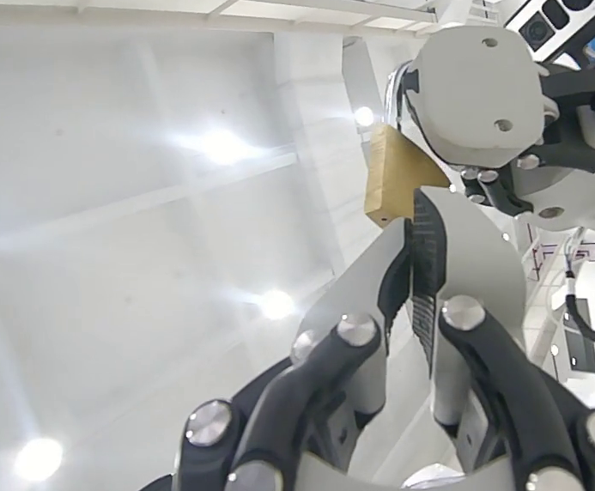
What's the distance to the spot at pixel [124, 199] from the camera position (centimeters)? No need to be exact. 287 centimeters
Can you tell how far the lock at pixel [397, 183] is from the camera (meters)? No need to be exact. 0.15 meters
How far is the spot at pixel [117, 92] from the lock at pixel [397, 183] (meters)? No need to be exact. 3.12 meters
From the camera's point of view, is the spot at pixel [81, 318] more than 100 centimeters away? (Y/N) Y
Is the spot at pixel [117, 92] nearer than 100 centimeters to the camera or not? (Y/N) N
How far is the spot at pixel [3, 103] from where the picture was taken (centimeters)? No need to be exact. 251 centimeters
